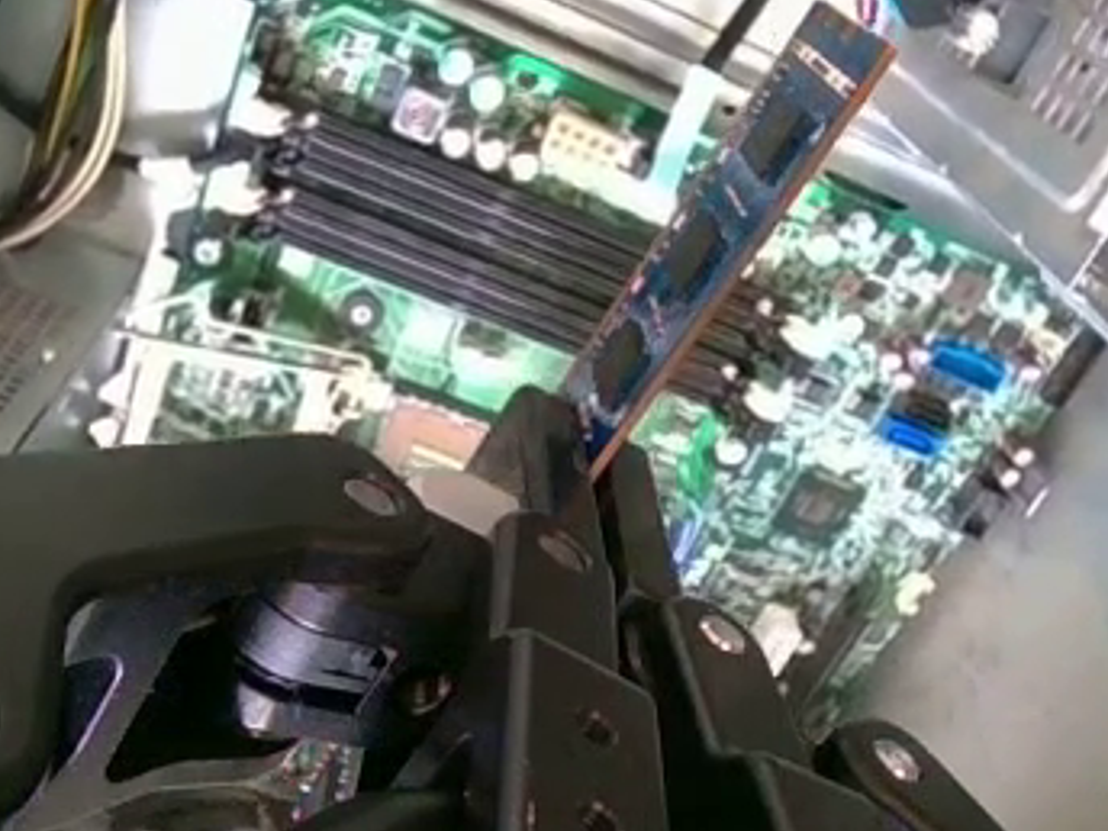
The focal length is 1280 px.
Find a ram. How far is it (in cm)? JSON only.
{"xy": [726, 233], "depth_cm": 14.7}
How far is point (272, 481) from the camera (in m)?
0.11
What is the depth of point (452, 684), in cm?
11.4
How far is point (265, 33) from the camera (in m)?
0.31
